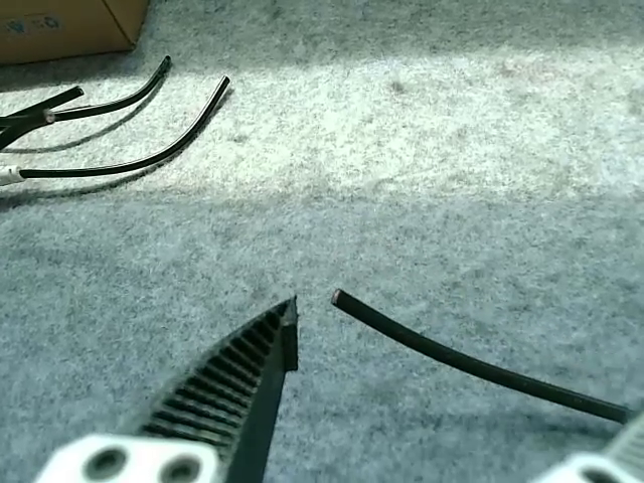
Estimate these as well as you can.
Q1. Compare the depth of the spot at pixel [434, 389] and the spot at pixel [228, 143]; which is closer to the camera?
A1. spot at pixel [434, 389]

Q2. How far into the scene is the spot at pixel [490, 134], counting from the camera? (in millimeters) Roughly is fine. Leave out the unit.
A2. 206

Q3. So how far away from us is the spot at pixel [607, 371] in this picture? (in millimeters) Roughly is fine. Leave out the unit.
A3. 154

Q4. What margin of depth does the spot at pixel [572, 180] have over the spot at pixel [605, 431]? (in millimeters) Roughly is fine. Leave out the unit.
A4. 42

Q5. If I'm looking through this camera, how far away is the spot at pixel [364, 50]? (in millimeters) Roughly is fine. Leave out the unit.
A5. 244

